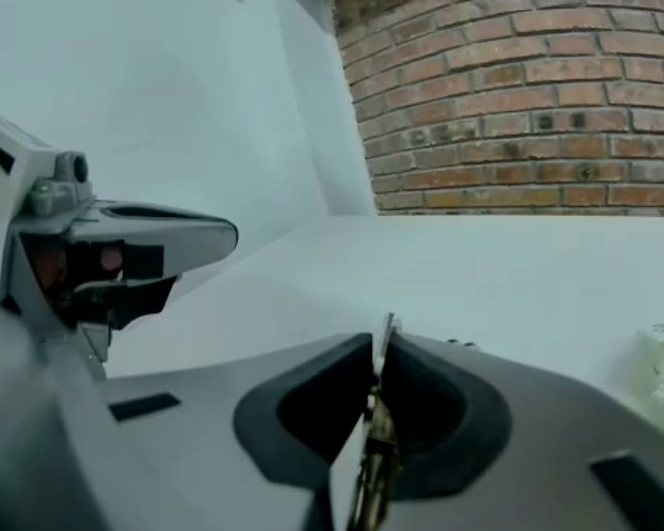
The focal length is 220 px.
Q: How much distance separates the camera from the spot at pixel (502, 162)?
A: Its depth is about 0.389 m.
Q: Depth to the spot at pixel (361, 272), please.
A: Roughly 0.305 m.
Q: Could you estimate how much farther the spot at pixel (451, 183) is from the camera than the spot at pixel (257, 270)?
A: The spot at pixel (451, 183) is farther by 0.081 m.
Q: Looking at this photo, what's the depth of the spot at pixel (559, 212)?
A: Approximately 0.352 m.
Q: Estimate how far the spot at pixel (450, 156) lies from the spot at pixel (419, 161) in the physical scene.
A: I'd say 0.088 m.
